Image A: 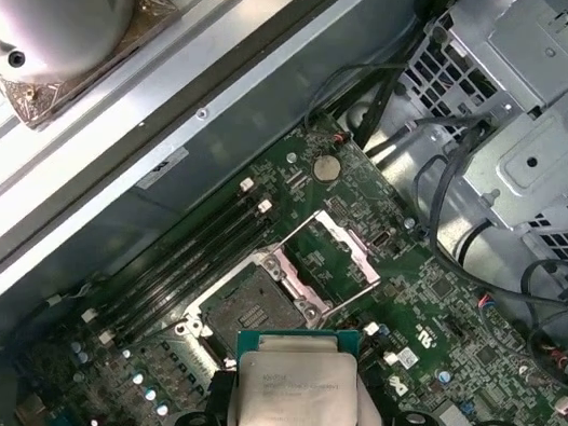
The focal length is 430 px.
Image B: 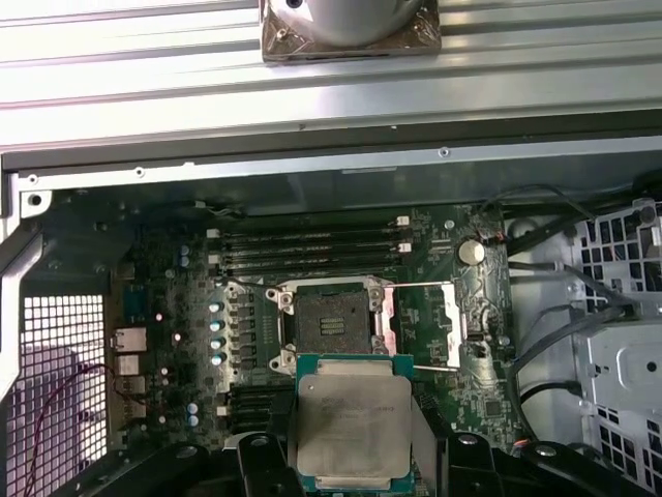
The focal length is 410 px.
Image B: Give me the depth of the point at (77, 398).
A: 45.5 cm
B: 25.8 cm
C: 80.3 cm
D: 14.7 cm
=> B
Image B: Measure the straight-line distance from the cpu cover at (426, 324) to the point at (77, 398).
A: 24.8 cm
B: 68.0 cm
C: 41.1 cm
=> A
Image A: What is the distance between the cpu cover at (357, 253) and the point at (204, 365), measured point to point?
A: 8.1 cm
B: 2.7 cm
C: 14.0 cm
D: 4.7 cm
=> C
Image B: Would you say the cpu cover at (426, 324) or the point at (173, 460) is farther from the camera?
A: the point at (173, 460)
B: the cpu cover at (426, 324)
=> B
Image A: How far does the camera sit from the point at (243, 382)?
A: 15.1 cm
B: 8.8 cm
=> A
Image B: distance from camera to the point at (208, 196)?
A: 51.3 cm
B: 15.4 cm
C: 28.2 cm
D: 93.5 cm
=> C
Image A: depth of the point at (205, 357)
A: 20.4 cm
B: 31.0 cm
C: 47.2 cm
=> B
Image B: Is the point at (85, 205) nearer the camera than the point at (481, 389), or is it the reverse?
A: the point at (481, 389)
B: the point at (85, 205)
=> B
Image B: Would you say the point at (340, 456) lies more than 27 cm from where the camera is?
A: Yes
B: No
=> B
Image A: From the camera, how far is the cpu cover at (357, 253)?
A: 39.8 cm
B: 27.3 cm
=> B
